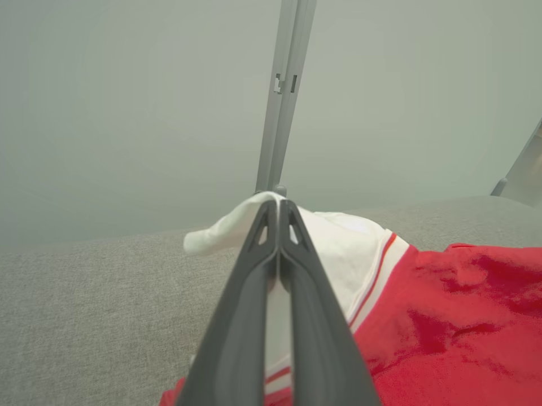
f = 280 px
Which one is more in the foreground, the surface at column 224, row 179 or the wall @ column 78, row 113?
The wall @ column 78, row 113 sits closer.
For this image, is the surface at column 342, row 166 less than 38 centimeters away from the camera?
nope
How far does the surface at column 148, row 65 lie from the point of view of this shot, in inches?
That's 17 inches.
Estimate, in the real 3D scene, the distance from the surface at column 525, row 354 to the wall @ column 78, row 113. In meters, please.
Best guess: 0.63 meters.
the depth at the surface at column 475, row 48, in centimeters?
66 centimeters or so.
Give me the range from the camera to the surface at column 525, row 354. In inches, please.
About 9 inches.
